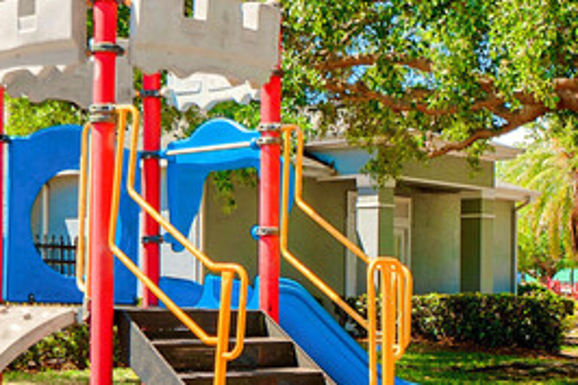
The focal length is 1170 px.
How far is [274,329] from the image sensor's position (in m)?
8.46

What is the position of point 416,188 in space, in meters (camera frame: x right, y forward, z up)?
(2.90, 27.59, 0.10)

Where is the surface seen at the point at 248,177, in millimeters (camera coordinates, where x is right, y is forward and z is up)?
(-699, 20278, 263)

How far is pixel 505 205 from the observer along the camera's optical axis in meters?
31.1

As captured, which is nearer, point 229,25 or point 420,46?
point 229,25

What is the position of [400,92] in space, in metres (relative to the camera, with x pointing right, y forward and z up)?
(1.42, 15.30, 1.28)

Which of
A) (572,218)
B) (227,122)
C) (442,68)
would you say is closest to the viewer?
(227,122)

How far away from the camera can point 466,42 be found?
42.5 feet

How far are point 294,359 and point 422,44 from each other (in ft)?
21.3

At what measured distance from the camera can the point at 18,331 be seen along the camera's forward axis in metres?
7.39

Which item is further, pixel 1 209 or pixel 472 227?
pixel 472 227

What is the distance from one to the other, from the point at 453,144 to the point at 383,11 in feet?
17.0

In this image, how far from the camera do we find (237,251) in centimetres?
2394

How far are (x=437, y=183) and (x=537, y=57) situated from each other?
14921 mm

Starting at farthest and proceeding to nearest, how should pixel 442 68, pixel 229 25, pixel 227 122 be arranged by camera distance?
pixel 442 68 > pixel 227 122 > pixel 229 25

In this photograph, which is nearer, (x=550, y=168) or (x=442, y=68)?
(x=442, y=68)

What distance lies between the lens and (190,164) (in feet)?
32.7

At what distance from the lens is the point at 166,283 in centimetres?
942

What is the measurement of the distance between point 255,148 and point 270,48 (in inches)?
43.4

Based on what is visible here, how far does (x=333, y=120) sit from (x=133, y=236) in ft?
28.1

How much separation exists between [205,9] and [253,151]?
1.67 m

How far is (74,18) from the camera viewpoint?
295 inches

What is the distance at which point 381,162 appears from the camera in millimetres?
19971
